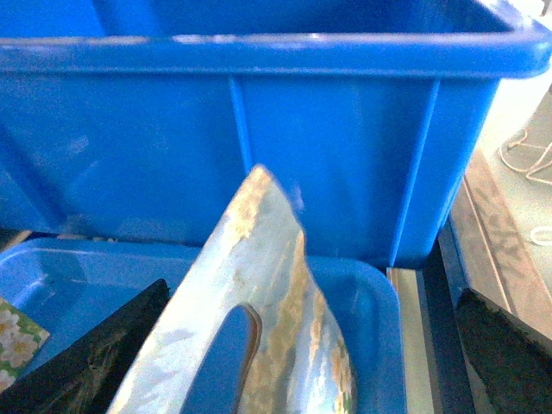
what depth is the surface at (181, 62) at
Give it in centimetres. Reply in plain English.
Looking through the camera, the surface at (181, 62) is about 16.1 cm away.
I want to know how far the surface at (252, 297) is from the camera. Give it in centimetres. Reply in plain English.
Looking through the camera, the surface at (252, 297) is about 9.1 cm away.
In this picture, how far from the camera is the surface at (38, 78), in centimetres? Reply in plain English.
The surface at (38, 78) lies at roughly 18.7 cm from the camera.
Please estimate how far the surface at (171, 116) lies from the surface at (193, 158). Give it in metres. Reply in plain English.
Taking depth into account, the surface at (171, 116) and the surface at (193, 158) are 0.029 m apart.
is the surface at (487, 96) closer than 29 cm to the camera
Yes
